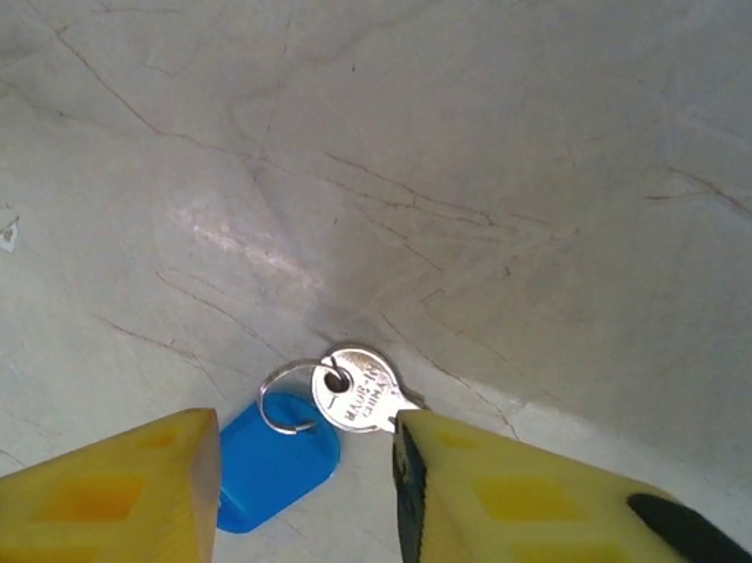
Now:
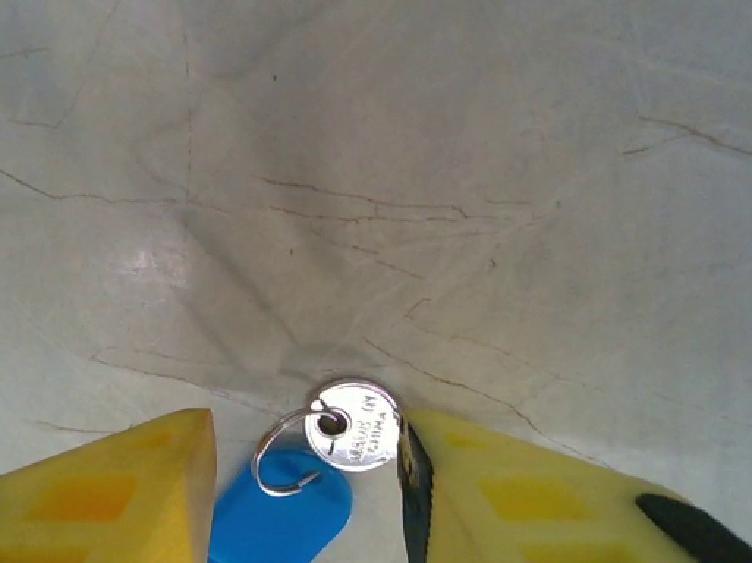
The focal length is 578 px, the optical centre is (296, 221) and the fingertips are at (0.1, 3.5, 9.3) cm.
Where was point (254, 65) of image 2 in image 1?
[339, 55]
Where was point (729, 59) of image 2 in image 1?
out of view
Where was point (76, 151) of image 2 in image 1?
[184, 99]
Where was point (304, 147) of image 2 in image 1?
[364, 132]
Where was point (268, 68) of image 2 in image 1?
[350, 60]
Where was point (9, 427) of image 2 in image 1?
[78, 315]
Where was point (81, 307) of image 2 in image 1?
[157, 228]
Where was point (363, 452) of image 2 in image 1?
[358, 415]
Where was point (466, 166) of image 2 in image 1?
[500, 178]
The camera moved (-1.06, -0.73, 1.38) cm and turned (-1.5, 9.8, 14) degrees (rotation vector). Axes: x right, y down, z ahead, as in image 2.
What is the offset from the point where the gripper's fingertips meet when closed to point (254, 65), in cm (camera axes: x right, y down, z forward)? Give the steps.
Match in image 1: (339, 55)
Lens distortion: small
With the camera's turn undone = (339, 55) rotated by (1.5, -9.8, -14) degrees = (197, 44)
Parallax in x = 197 - 254 = -57 px
Pixels from centre = 197 - 296 = -99 px
Depth = (focal length * move right - pixels from centre * move ahead) / parallax = (578 * (-1.06) - (-99) * 1.38) / (-57) = (-612.68 - (-136.62)) / (-57) = -476.06 / (-57) = 8.4 cm
Right of the camera = (x - centre x) * depth / focal length = (254 - 296) * 8.4 / 578 = -0.6 cm
Down from the camera = (y - centre y) * depth / focal length = (65 - 221) * 8.4 / 578 = -2.3 cm
Offset = (right, down, depth) - fingertips = (-0.6, -2.3, 8.4) - (0.1, 3.5, 9.3) = (-0.7, -5.8, -0.9) cm
Between the fingers? no
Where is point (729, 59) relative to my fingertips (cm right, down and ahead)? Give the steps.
Match in image 1: out of view, so can't triangulate
Estimated depth ~ 7.3 cm
Right of the camera = (x - centre x) * depth / focal length = (729 - 296) * 7.3 / 578 = 5.5 cm
Down from the camera = (y - centre y) * depth / focal length = (59 - 221) * 7.3 / 578 = -2.0 cm
Offset = (right, down, depth) - fingertips = (5.5, -2.0, 7.3) - (0.1, 3.5, 9.3) = (5.4, -5.5, -2.0) cm
Between the fingers? no
